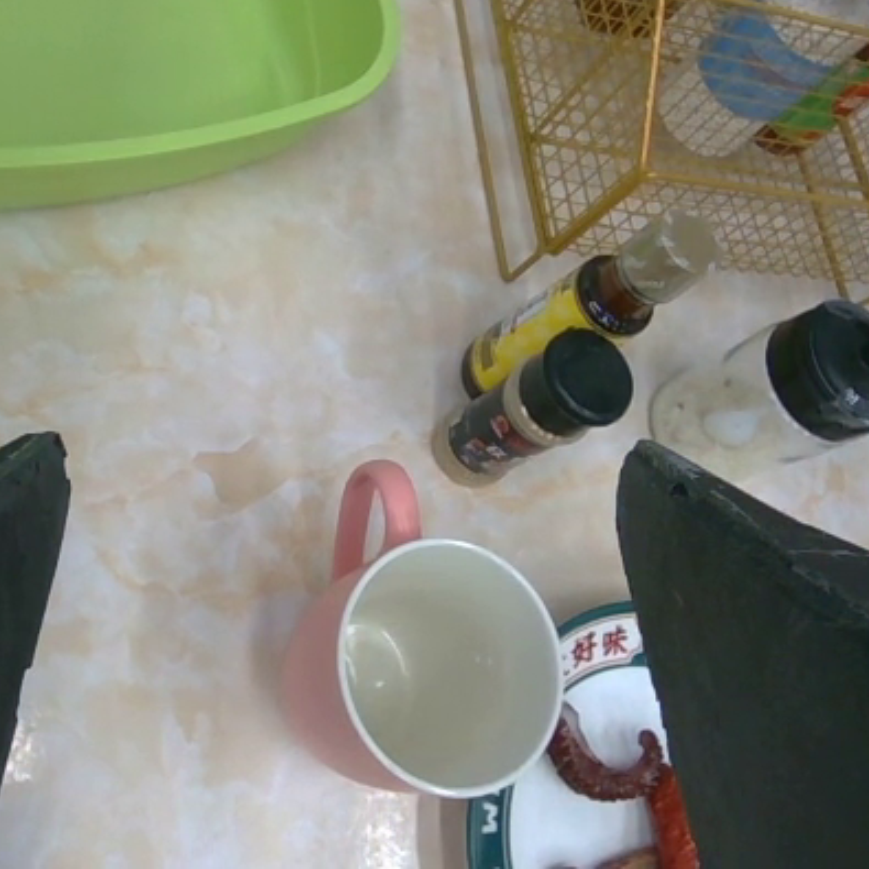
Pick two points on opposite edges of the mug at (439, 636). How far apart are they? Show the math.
Physical size: about 8.3 cm
Edges: (386, 789), (471, 546)
Size in the image = sqrt((471 - 386)^2 + (789 - 546)^2) = 257 px
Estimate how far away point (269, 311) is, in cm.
45.4
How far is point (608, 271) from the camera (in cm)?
38.2
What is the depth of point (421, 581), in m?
0.35
